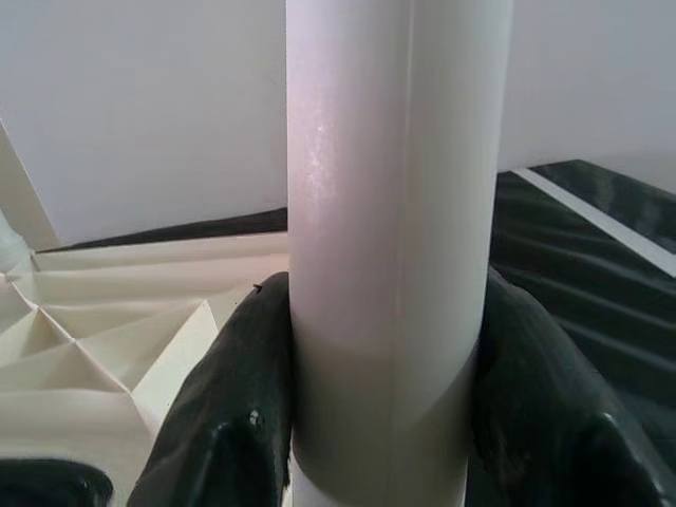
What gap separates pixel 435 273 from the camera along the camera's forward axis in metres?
0.06

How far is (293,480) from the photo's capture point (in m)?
0.08

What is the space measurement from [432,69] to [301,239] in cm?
3.1

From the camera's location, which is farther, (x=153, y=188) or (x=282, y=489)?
(x=153, y=188)

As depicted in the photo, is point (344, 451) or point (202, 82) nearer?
point (344, 451)

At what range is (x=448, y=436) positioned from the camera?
0.07 m

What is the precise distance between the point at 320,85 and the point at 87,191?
61.5cm

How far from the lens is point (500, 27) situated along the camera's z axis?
0.200ft

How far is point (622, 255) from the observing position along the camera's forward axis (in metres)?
0.36

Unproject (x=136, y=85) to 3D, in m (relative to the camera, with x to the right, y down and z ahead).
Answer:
(-0.249, -0.200, 0.527)

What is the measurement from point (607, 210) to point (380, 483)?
476 mm

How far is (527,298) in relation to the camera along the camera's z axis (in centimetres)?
7.3

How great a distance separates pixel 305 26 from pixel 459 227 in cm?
3.7

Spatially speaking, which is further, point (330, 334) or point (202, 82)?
point (202, 82)

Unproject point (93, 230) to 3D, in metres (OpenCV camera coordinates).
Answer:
(-0.341, -0.022, 0.594)

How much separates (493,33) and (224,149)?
0.53 m

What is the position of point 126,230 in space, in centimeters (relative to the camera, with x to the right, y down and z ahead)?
(-29.5, -2.2, 59.3)

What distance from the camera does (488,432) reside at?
0.06m

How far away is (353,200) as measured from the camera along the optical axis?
61 mm

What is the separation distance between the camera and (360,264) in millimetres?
62

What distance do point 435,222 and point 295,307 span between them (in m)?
0.03
